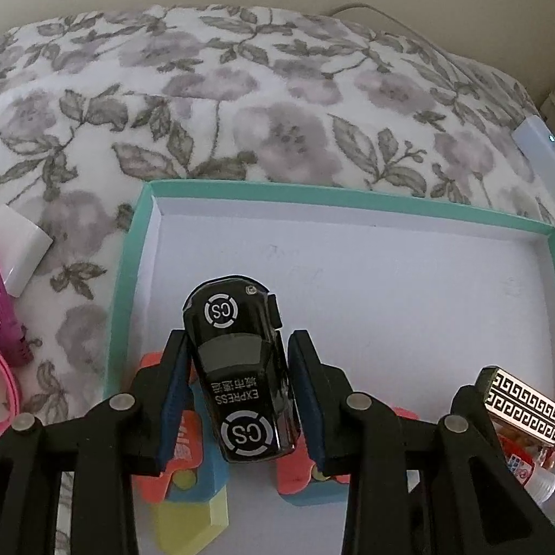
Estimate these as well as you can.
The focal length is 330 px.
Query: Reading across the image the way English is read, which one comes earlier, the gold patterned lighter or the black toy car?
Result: the black toy car
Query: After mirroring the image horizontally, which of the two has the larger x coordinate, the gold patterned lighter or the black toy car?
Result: the black toy car
